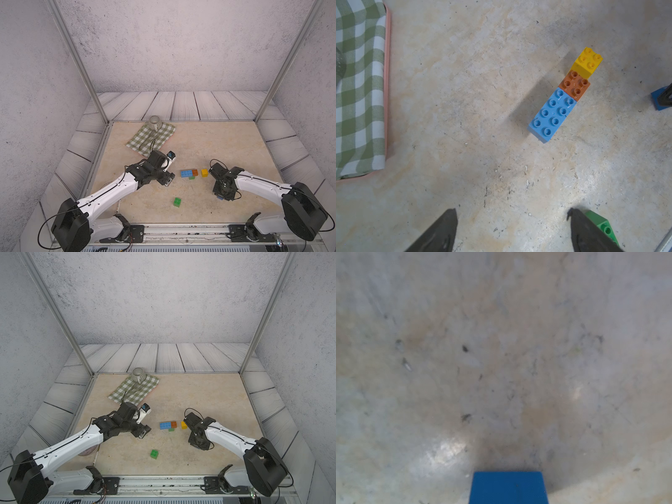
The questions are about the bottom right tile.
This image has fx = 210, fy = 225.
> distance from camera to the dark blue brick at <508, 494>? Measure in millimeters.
About 82mm.
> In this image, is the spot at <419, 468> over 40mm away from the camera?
Yes.
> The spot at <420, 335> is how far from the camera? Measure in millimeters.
About 77mm.
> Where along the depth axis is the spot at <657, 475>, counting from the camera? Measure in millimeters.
About 95mm.
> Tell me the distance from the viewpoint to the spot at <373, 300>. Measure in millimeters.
About 74mm.
